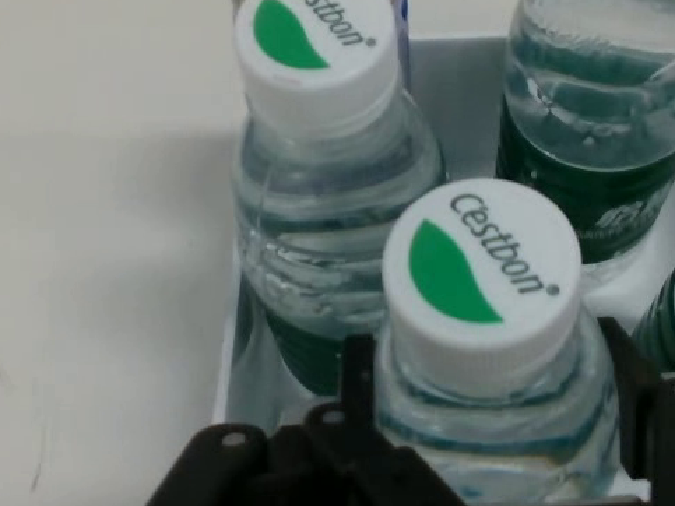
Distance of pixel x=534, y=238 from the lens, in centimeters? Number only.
14.4
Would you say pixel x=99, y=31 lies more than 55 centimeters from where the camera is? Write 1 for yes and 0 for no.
0
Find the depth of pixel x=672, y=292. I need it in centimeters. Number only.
22.5
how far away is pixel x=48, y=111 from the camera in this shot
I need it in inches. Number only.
16.0
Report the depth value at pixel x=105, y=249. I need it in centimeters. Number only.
36.7
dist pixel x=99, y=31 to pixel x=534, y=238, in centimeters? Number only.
33.9
